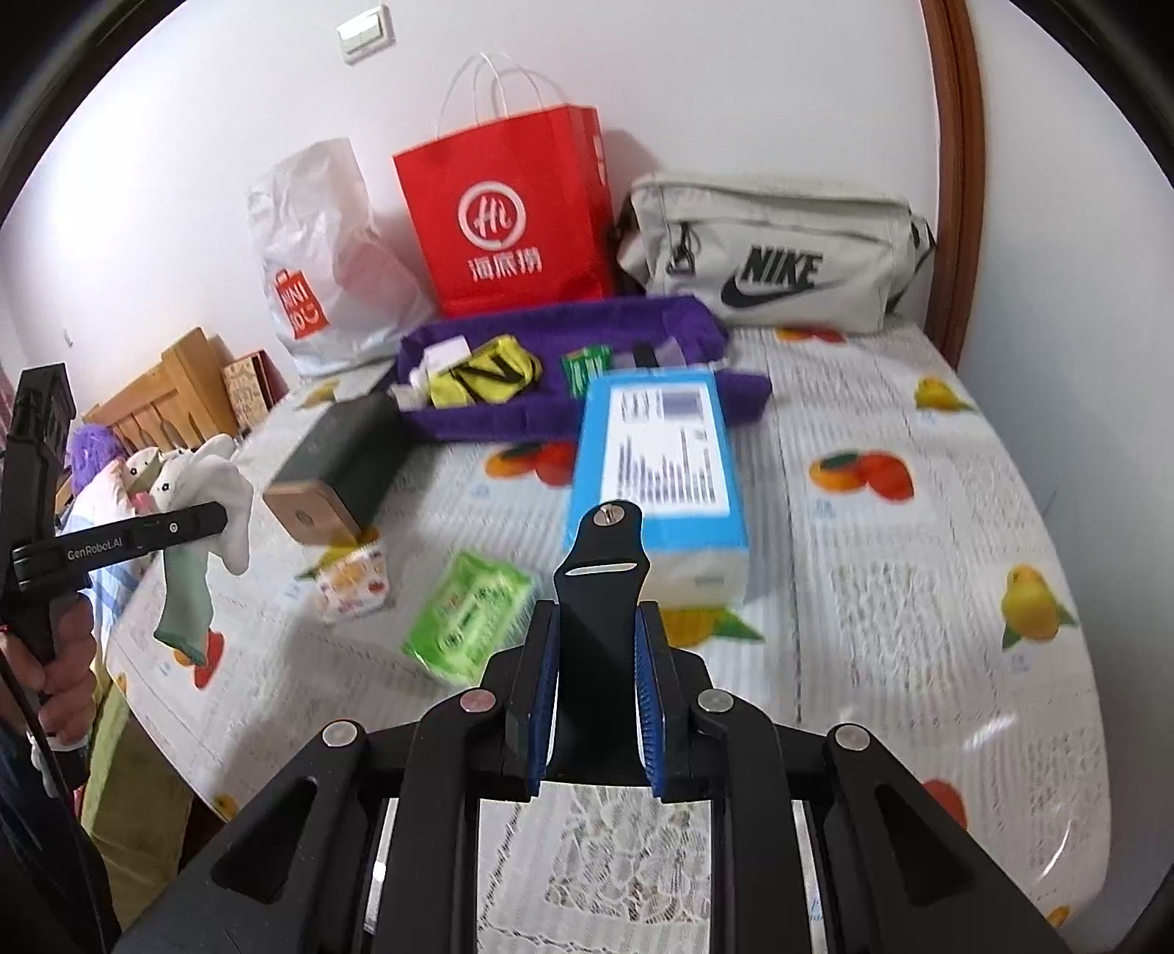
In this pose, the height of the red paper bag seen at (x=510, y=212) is 0.259 m.
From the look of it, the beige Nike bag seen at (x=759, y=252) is 0.406 m from the camera.
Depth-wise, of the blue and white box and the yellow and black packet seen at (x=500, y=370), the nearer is the blue and white box.
